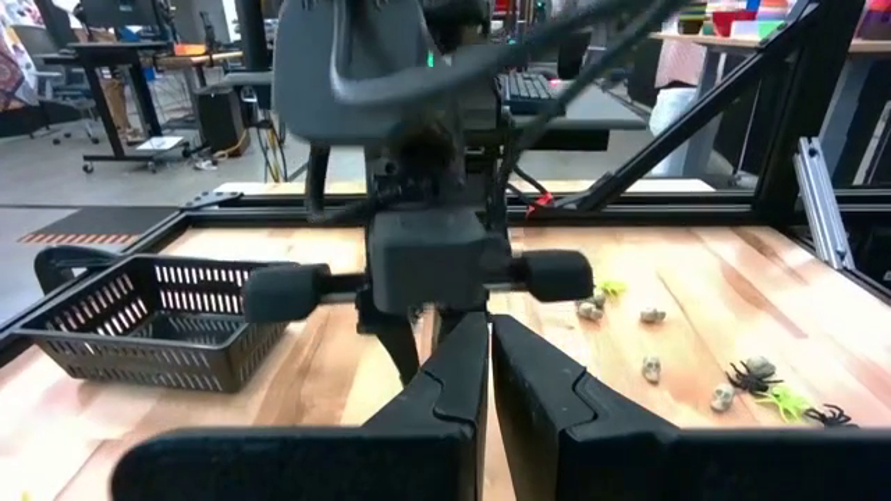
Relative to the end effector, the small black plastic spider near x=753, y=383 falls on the right.
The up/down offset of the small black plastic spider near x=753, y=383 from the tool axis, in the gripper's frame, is 13.2 centimeters down.
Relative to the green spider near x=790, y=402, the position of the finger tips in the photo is higher.
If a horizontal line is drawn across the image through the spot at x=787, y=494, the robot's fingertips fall above it.
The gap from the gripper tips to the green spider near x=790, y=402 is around 28.7 centimeters.
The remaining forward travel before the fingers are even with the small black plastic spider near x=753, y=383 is 16.1 centimeters.
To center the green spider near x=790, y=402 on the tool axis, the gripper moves 21.0 centimeters right and 13.4 centimeters down.
